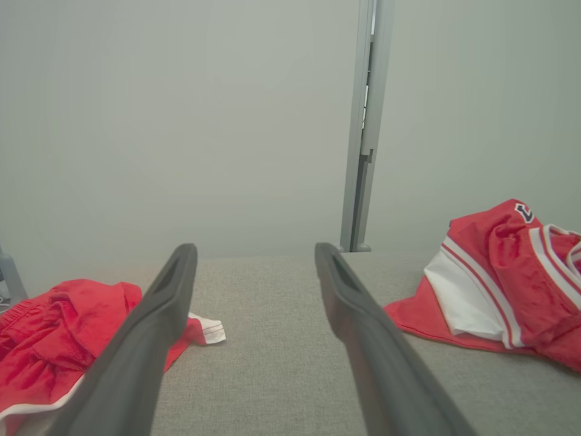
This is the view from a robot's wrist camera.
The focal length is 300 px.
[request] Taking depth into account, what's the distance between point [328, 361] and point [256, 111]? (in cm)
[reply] 58.0 centimetres
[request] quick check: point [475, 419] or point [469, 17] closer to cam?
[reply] Point [475, 419]
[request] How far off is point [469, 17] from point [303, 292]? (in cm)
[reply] 72.2 centimetres
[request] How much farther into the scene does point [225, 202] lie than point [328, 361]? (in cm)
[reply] 48.2 centimetres
